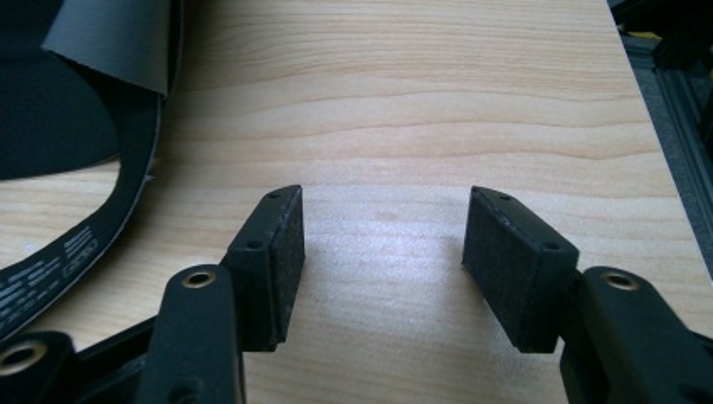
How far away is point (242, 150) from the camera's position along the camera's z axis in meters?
0.131

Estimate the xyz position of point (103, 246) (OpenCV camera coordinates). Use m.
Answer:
(-0.069, 0.012, 0.099)

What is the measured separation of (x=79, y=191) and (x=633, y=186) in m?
0.188

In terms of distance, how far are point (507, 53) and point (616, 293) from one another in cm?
12.5

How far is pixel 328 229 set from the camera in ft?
0.382

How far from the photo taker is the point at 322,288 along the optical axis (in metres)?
0.107

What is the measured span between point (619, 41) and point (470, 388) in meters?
0.159

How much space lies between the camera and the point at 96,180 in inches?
4.96

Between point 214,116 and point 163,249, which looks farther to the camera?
point 214,116

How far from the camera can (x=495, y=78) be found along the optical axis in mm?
148

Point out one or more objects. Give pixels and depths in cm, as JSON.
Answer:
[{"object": "strap", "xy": [76, 244], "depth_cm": 10.9}]

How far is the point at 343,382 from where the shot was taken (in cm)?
9.5

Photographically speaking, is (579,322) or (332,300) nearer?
(579,322)

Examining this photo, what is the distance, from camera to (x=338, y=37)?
161mm

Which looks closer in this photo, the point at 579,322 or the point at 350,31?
the point at 579,322

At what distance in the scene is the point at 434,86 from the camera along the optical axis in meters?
0.146

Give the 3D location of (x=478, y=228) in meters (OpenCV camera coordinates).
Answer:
(0.030, 0.006, 0.089)

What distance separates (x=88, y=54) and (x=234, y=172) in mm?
56
